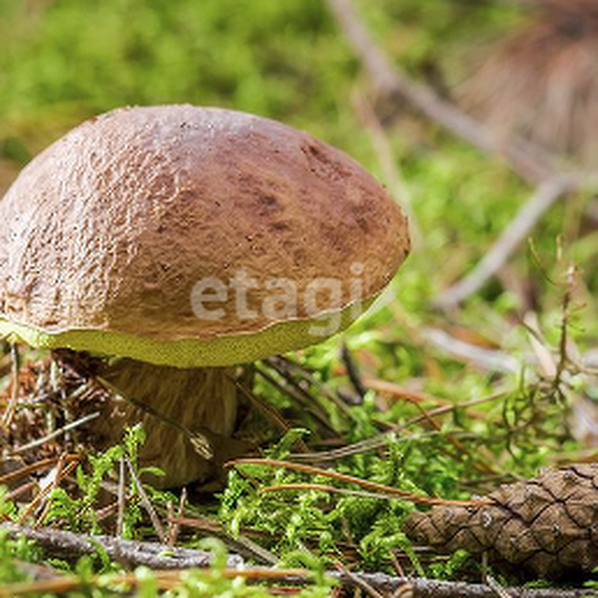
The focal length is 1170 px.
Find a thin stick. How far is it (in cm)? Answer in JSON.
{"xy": [351, 480], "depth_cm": 25.3}
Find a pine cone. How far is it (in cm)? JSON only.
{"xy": [548, 522], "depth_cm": 23.7}
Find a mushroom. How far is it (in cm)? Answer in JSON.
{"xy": [188, 260], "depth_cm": 22.6}
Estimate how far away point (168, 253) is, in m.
0.23
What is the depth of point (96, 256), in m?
0.23
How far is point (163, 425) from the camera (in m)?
0.26
